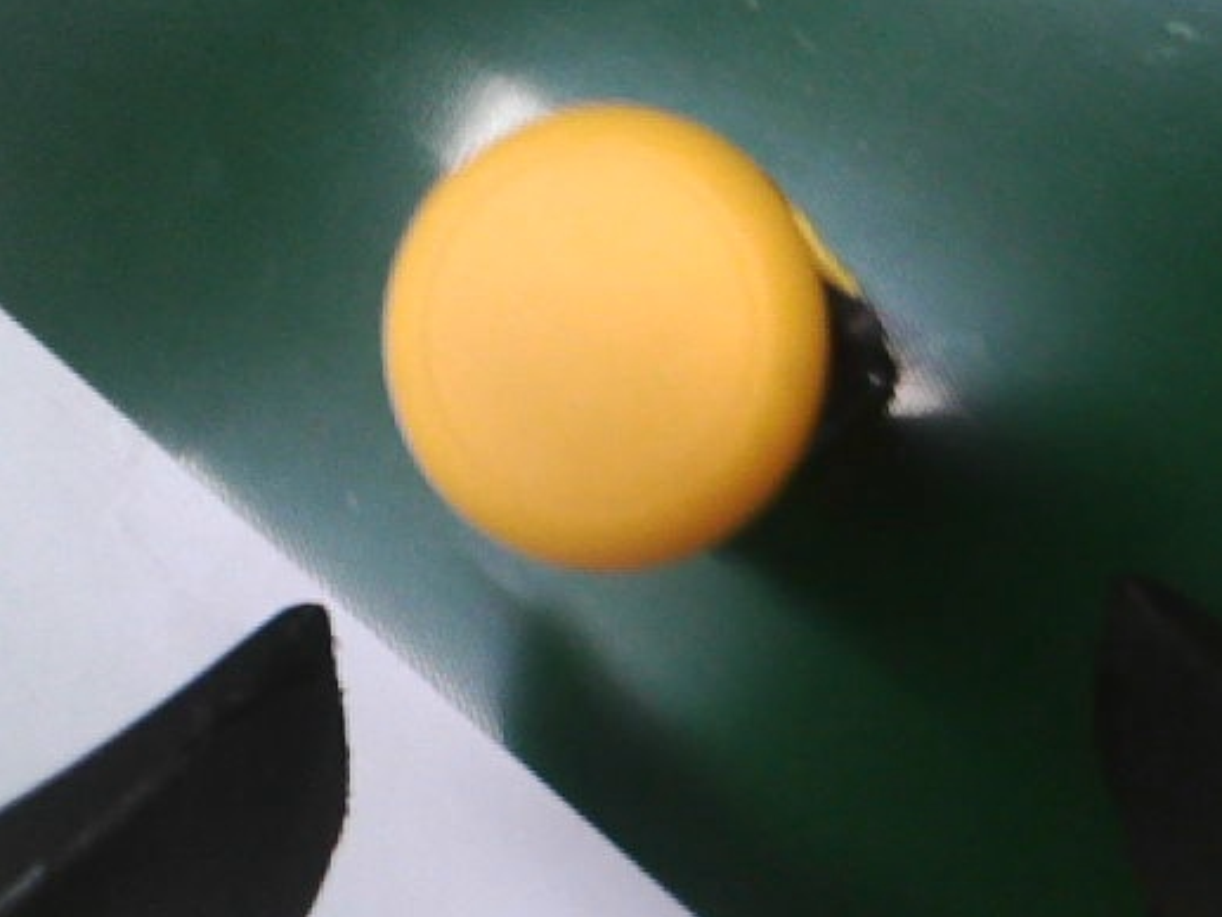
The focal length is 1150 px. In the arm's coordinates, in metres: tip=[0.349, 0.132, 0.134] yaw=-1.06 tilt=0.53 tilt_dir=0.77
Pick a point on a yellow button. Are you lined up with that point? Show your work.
Yellow button: pixel (608, 306)
Going straight down, the gripper lands at: (779, 639)
Gap right in the picture ≈ -0.003 m
Gap up in the picture ≈ 0.031 m
Picture right, in the arm's axes = (cos(yaw), sin(yaw)) = (cos(-1.06), sin(-1.06)) = (0.489, -0.872)
Picture up, in the arm's axes = (-sin(yaw), cos(yaw)) = (0.872, 0.489)
Move = gap right × picture right + gap up × picture up = -0.003 × (0.489, -0.872) + 0.031 × (0.872, 0.489) = (0.026, 0.018) m
New position = tip + move = (0.349, 0.132) + (0.026, 0.018) = (0.375, 0.150) m
Distance to move = √(0.026² + 0.018²) = 0.032 m
Lined up (within 0.02 m)? 0.032 ≥ 0.02, so no
